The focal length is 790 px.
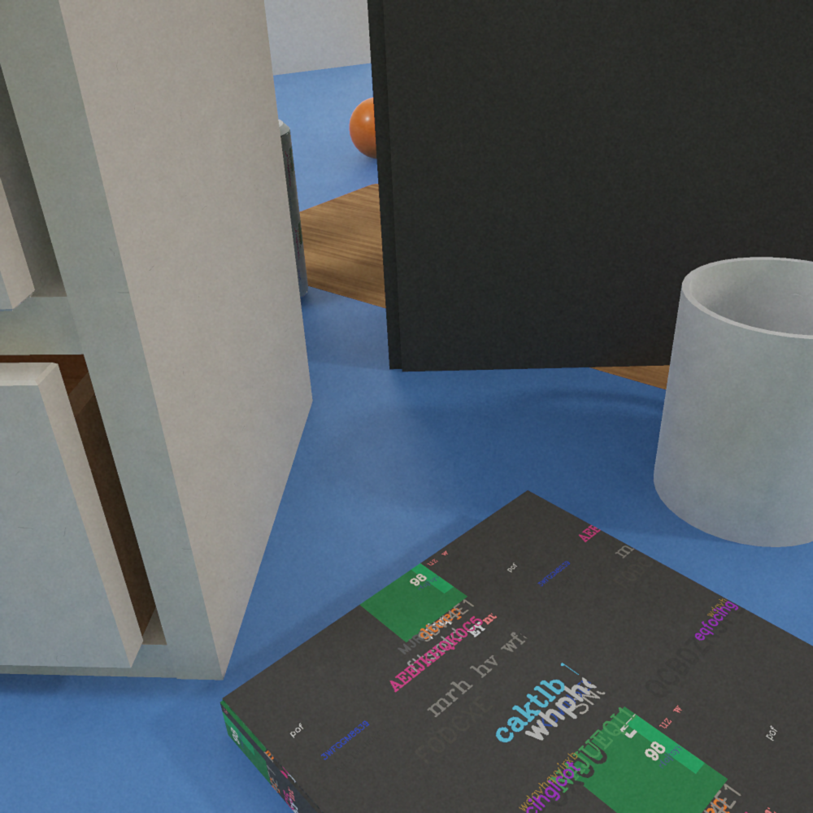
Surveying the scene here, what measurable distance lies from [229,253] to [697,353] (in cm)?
18.7

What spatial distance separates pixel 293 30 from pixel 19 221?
1.44 meters

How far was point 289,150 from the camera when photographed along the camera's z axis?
20.50 inches

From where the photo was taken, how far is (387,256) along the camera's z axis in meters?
0.44

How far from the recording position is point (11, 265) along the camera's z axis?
0.20 meters

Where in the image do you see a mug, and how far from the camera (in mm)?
(741, 403), 305 mm

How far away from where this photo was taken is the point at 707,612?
279 millimetres

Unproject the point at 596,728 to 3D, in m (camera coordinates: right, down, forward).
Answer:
(0.058, 0.099, 0.241)

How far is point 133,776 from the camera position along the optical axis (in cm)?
25.3

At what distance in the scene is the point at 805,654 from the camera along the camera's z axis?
0.858ft

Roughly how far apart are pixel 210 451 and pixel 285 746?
0.10 m

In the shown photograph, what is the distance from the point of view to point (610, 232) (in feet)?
1.40

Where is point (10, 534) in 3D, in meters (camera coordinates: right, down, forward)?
(-0.120, 0.039, 0.238)

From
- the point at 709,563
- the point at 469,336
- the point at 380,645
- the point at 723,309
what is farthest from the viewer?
the point at 469,336

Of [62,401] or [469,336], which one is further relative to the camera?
[469,336]

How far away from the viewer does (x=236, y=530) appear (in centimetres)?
30.2

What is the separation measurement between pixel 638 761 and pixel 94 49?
9.47 inches

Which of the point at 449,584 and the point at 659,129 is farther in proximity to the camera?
the point at 659,129
